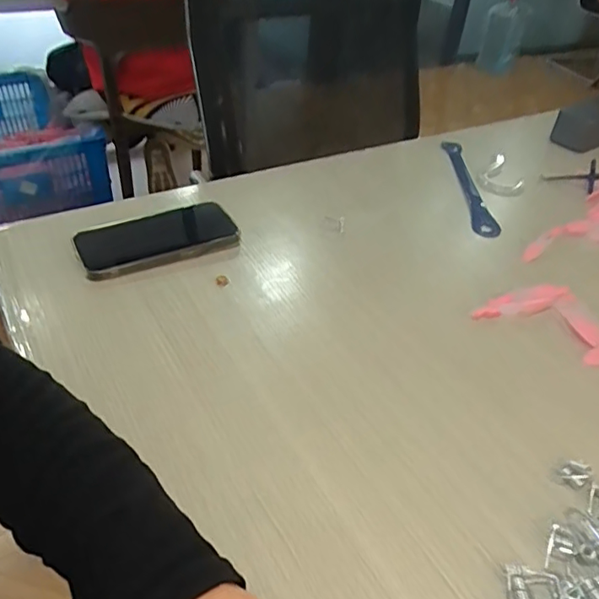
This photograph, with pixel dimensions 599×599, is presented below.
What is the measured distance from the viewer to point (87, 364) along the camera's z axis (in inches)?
15.29

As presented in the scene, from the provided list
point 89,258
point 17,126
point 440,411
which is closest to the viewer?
point 440,411

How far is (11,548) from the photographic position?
3.218 ft

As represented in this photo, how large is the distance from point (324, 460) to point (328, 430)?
0.070 feet

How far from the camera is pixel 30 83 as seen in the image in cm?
130.5

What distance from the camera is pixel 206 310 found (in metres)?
0.427

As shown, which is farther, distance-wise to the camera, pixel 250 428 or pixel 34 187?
pixel 34 187

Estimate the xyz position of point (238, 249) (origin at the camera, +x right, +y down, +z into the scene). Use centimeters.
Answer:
(-5.6, -4.6, 49.6)

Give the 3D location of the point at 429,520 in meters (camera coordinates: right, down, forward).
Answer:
(0.076, 0.129, 0.315)

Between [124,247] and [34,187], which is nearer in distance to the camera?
[124,247]

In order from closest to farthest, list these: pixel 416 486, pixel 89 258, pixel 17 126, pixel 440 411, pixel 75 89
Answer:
pixel 416 486 → pixel 440 411 → pixel 89 258 → pixel 75 89 → pixel 17 126

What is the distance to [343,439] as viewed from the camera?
0.354m

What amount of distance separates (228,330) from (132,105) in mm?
952

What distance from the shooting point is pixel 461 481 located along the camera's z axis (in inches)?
13.34

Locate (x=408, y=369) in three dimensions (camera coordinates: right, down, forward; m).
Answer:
(0.081, 0.052, 0.402)

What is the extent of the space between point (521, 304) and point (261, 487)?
27.4cm

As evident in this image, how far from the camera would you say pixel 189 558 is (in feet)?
0.759

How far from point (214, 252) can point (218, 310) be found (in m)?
0.074

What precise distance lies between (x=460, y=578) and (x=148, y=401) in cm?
22.0

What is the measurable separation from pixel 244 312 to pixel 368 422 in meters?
0.139

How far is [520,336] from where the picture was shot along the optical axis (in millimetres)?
439

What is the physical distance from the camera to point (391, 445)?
350mm

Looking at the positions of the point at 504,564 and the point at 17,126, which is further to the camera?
the point at 17,126
